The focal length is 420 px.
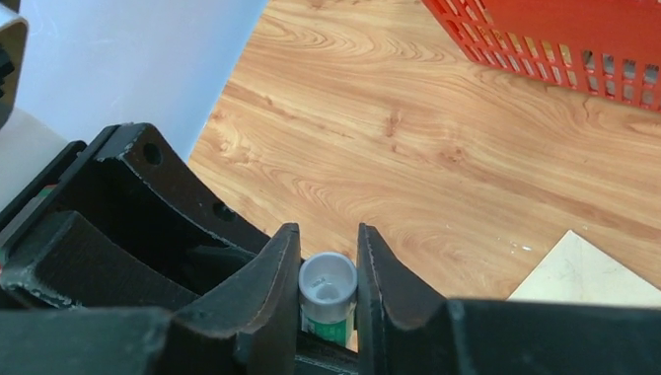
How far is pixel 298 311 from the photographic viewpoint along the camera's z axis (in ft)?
0.436

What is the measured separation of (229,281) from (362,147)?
45.3cm

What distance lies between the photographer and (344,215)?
0.523 metres

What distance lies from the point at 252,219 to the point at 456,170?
0.940 feet

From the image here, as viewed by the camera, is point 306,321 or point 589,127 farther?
point 589,127

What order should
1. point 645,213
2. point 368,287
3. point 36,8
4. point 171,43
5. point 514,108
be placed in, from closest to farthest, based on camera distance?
point 368,287 → point 645,213 → point 514,108 → point 36,8 → point 171,43

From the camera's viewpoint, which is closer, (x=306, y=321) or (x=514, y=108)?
(x=306, y=321)

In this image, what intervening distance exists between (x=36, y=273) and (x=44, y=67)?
577mm

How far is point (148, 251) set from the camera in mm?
144

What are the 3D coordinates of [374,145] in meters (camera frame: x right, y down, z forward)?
(0.055, -0.052, 0.529)

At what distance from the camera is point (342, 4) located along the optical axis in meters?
0.618

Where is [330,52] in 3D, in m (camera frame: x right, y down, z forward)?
(0.001, -0.192, 0.604)

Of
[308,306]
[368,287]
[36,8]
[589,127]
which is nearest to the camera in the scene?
[368,287]

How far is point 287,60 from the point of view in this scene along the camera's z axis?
0.645 meters

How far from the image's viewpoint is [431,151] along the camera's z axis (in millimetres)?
488

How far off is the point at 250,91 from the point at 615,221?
20.15 inches

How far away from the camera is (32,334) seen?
0.033 m

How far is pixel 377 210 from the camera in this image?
1.649ft

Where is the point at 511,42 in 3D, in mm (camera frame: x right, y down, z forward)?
(163, -130, 381)

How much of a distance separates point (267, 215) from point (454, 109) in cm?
27.9

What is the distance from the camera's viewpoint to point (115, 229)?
0.133 meters

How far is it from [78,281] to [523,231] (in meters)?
0.403

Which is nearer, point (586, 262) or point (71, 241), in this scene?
point (71, 241)
